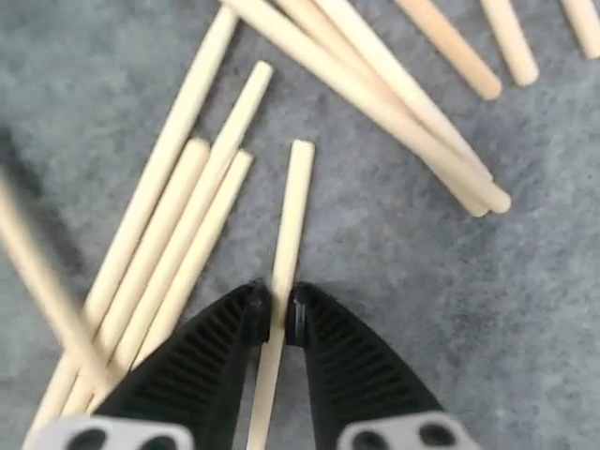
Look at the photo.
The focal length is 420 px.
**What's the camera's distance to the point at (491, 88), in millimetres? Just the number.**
114

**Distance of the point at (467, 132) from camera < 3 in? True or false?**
false

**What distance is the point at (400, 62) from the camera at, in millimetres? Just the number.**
109

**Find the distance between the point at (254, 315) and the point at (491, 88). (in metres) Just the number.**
0.087

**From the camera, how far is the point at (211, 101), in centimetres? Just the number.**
10.3

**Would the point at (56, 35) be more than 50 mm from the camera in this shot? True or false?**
true

